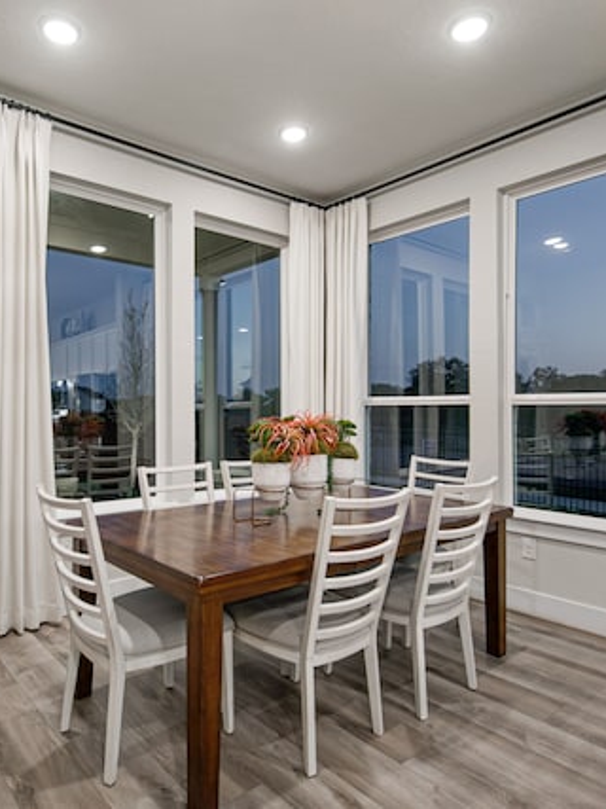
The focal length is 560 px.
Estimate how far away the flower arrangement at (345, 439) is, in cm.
281.6
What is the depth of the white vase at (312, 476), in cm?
262.9
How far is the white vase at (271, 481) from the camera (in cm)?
250.0
